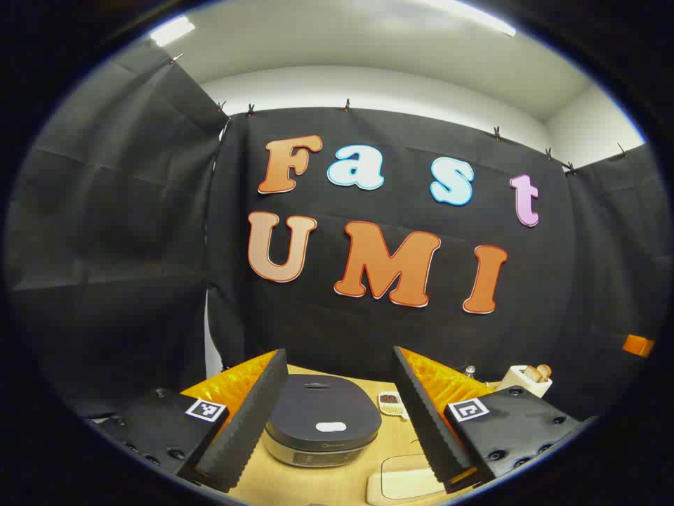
Point (215, 339) is farther from the camera than point (153, 257) by 33 centimeters.
The range from the camera to the small dish near (389, 402) is 59 centimeters.
Relative to the camera, point (266, 293) sits at a depth of 94 centimeters.
From the viewpoint of this photo, point (201, 395) is 7 centimeters away.
The actual distance between point (376, 291) and the small dish near (389, 402) is close to 47 centimeters.
